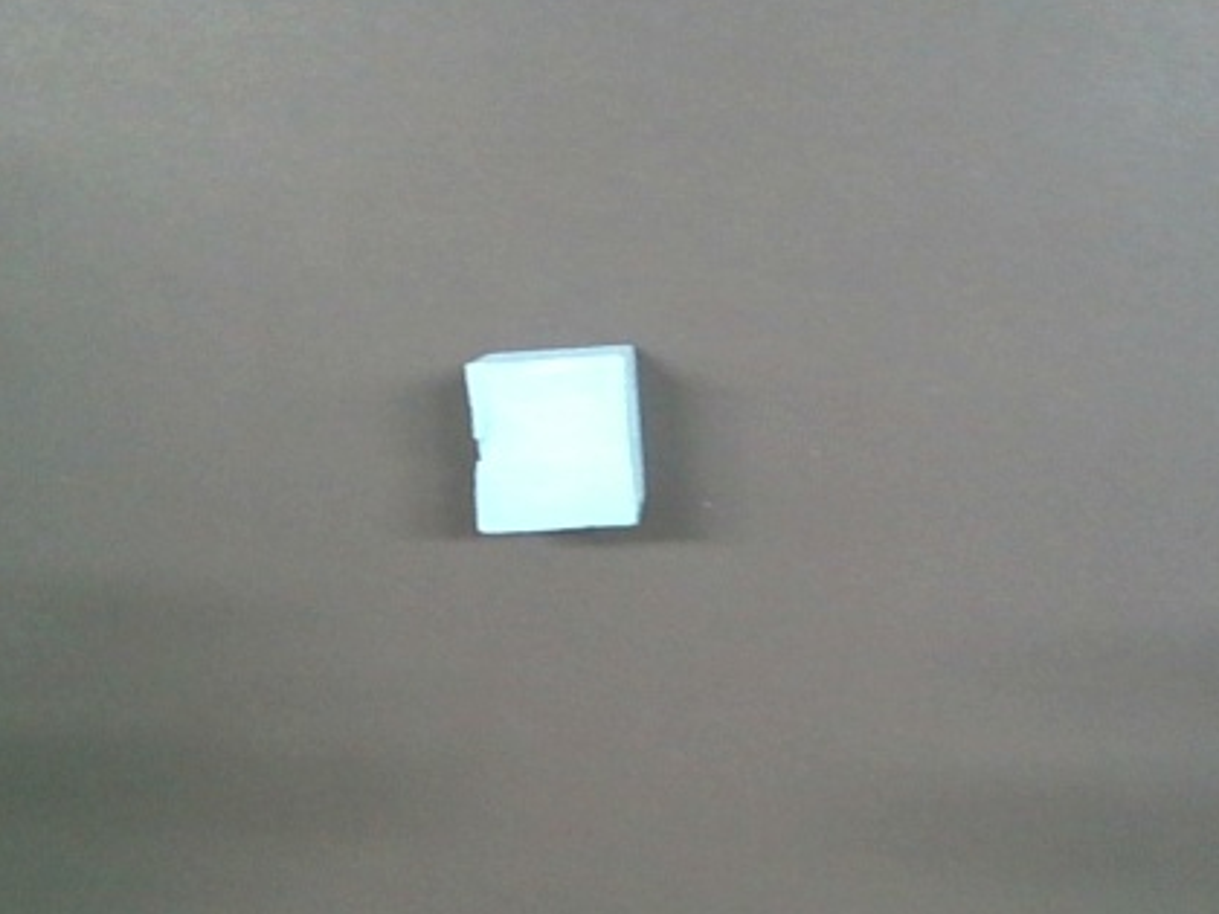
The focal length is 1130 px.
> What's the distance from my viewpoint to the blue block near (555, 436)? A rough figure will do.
40 centimetres
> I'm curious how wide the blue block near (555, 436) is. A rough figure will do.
6 centimetres
